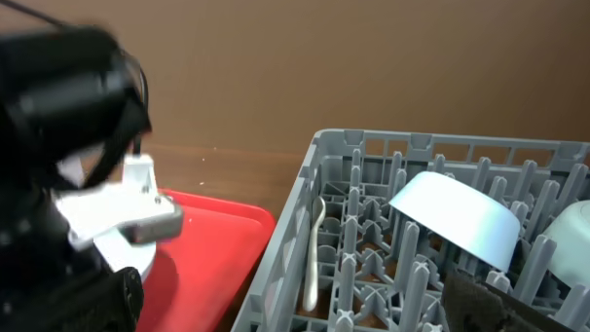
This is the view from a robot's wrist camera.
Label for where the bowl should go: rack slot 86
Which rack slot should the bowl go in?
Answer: Slot 86
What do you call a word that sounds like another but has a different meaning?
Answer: Such a word is called a homophone.
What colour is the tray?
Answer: Red
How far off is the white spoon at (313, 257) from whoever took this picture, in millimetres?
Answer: The z-distance from the camera to the white spoon at (313, 257) is 332 mm.
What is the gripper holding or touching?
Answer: I can't tell whether the gripper is holding or touching anything from this view.
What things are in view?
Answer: A grey dish rack with pale dishes and a slim utensil, a red tray, and part of a black and white robot device are in view.
